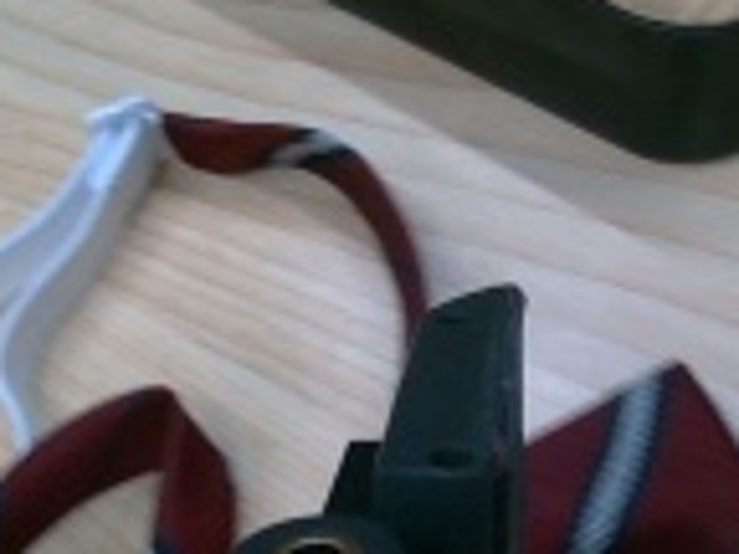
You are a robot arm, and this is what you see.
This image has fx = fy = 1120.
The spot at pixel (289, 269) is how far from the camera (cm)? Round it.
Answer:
18
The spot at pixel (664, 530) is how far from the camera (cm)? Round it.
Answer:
13
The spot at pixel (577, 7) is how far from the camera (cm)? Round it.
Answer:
16
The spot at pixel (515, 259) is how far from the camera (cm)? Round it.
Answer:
18
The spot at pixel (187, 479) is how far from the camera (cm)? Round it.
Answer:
16
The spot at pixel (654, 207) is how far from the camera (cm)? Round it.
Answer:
18
